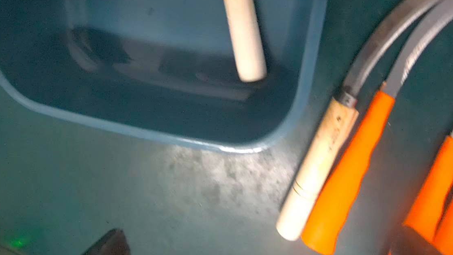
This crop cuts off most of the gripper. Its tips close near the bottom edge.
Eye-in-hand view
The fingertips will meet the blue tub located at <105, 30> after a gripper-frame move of 13.9 cm left, 2.2 cm up and 19.4 cm forward.
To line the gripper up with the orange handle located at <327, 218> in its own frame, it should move 6.7 cm right and 11.0 cm down.
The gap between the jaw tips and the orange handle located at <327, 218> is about 16.7 cm.
